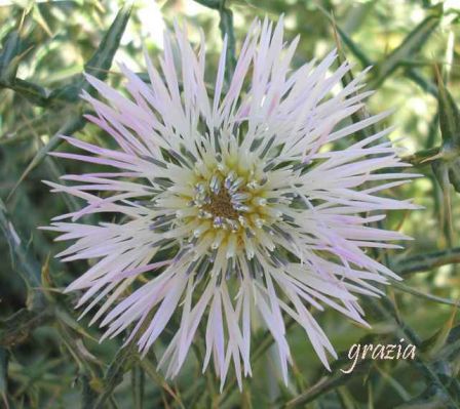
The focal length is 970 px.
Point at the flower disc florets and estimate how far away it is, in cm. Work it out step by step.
Position in the image: (230, 203)
Endpoints: (85, 311), (369, 92)
Size in pixels = √((369 − 85)² + (311 − 92)²) = 359 px
Actual size ≈ 5.1 cm
Distance from the camera = focal length × actual size / size in pixels = 970 × 5.1 / 359 = 13.8 cm
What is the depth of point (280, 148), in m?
0.141
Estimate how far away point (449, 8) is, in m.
0.158
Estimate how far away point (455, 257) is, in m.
0.140
